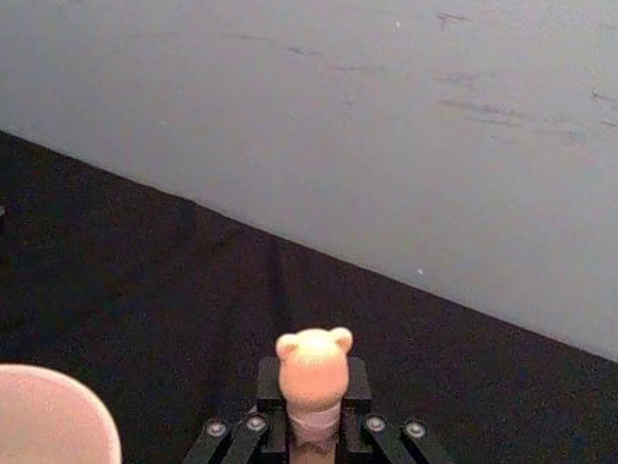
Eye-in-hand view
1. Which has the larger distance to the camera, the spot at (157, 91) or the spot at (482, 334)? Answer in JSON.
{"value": "spot at (157, 91)"}
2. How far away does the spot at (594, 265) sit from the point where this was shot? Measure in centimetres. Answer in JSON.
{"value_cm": 41.4}
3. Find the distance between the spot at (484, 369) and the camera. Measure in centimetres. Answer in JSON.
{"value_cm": 40.7}
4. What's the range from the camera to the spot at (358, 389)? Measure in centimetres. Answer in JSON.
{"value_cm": 14.6}
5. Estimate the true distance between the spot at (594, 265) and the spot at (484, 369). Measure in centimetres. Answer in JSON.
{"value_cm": 10.8}
